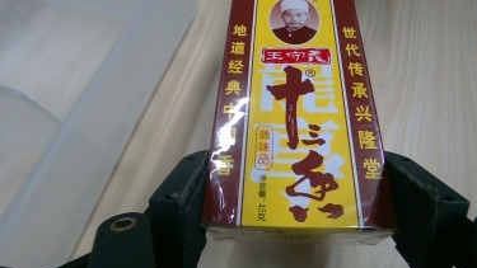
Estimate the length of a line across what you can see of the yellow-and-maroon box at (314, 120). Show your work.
True span ≈ 5.1 cm
Opposite edges: (215, 117), (376, 122)
Span in pixels = √((376 − 215)² + (122 − 117)²) = 161 px
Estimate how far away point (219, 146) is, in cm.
8.5
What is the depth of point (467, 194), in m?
0.145
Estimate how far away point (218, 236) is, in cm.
8.6
